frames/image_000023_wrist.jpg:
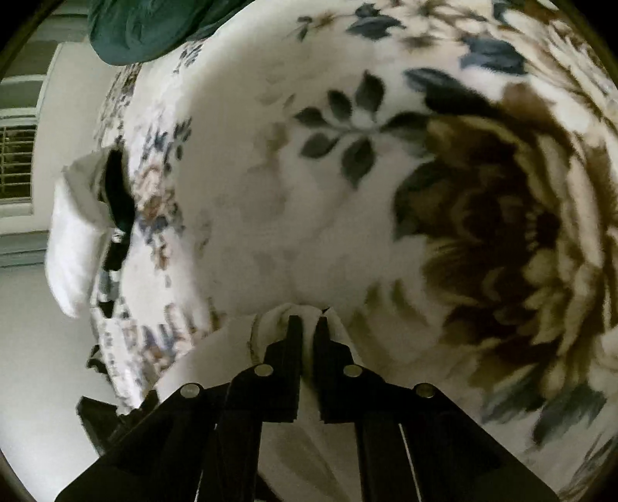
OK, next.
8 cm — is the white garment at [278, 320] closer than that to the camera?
No
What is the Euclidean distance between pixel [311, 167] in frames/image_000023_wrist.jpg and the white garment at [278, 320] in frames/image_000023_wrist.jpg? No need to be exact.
Looks like 10 cm.
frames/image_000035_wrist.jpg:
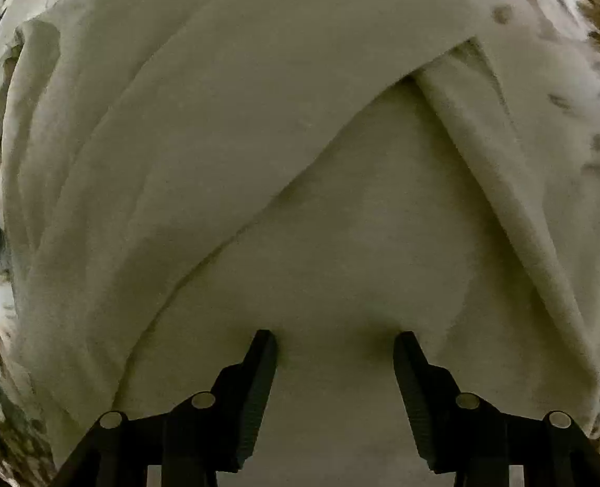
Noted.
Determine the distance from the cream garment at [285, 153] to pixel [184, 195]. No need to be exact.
Somewhere around 4 cm.
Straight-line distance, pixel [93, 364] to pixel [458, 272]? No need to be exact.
Somewhere around 16 cm.
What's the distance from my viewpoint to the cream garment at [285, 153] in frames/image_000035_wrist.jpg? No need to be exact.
Roughly 11 cm.
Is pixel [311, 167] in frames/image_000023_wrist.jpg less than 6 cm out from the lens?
No
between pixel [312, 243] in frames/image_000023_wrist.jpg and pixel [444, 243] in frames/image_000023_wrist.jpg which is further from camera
My answer is pixel [312, 243] in frames/image_000023_wrist.jpg.
